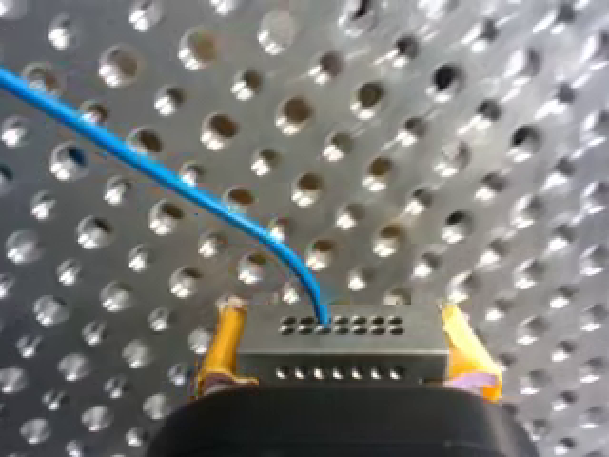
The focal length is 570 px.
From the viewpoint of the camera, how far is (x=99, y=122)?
153 millimetres

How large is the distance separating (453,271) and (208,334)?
0.254ft

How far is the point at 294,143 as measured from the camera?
15.5cm

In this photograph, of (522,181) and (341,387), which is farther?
(522,181)

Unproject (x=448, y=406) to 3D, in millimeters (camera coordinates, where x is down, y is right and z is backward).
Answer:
(25, 20, -80)

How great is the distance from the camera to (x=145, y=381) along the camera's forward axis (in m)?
0.181

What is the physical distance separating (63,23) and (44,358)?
9.7cm

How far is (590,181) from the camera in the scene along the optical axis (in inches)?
6.35

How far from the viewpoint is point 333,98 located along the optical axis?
5.93 inches

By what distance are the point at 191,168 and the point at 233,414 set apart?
0.091m

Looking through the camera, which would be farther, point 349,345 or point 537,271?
point 537,271

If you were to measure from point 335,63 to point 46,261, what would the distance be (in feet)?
0.319

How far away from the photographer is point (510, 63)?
14.9cm

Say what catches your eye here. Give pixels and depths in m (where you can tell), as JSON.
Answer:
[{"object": "blue cable", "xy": [141, 160]}, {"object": "connector", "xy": [343, 341], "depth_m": 0.112}]

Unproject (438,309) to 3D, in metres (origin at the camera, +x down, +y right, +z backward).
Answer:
(0.017, 0.029, -0.121)

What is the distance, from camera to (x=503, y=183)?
16.1 centimetres

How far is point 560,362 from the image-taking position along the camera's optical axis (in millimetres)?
184
